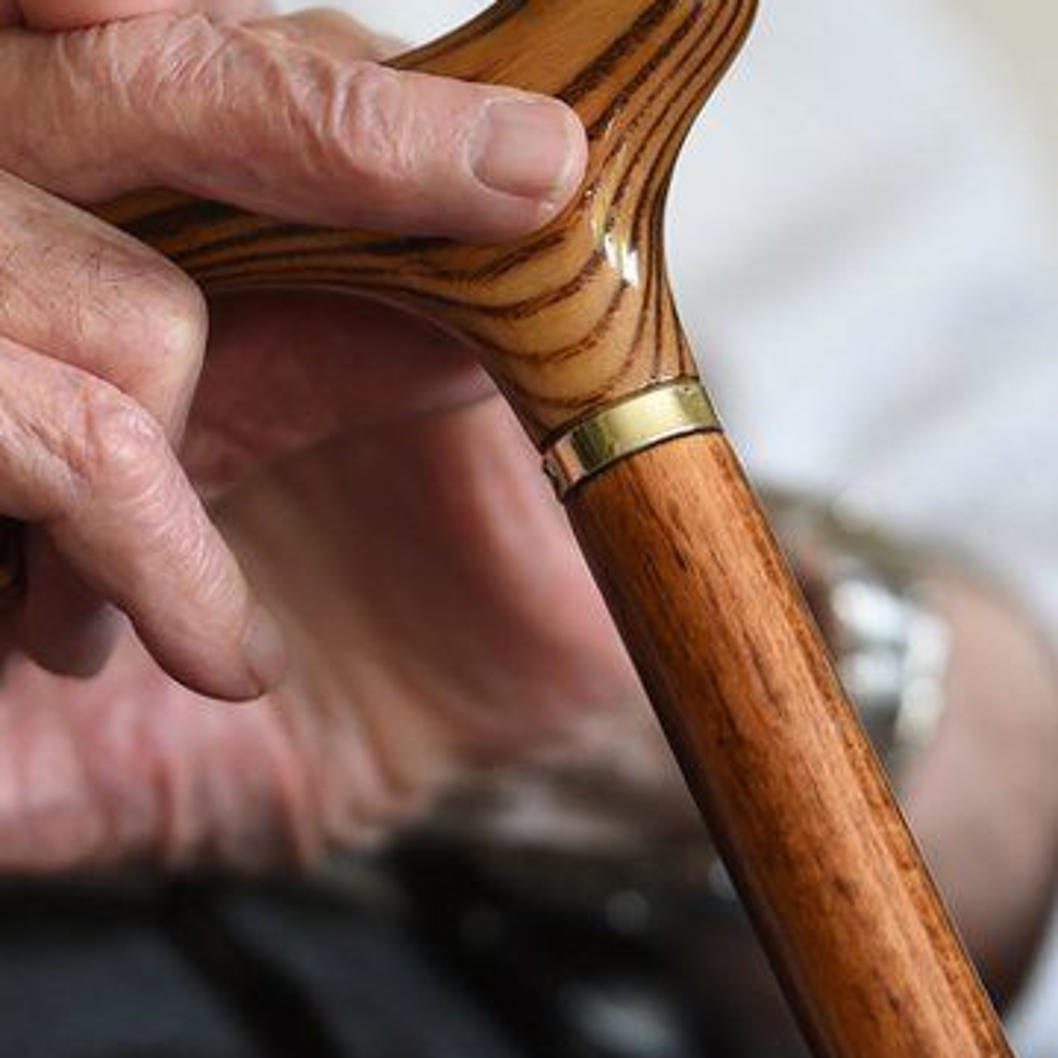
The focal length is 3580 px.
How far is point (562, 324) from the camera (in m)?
0.46
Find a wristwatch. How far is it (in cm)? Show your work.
Pixel: (871, 618)
Edge pixels: (809, 495), (930, 742)
Span in pixels = sqrt((930 - 809)^2 + (742 - 495)^2) = 275 px
Physical span ≈ 4.8 cm
Depth = focal length * physical span / span in pixels = 3580 * 4.8 / 275 = 62.5 cm
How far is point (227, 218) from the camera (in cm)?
47.8
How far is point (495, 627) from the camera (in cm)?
56.7
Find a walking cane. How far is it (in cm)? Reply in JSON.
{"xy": [650, 480], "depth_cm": 44.9}
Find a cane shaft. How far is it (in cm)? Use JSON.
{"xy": [794, 792], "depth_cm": 44.1}
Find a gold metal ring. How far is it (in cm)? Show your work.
Pixel: (627, 430)
Edge pixels: (545, 468), (709, 398)
Span in pixels = sqrt((709 - 545)^2 + (468 - 398)^2) = 178 px
Physical span ≈ 2.3 cm
Depth = focal length * physical span / span in pixels = 3580 * 2.3 / 178 = 46.3 cm
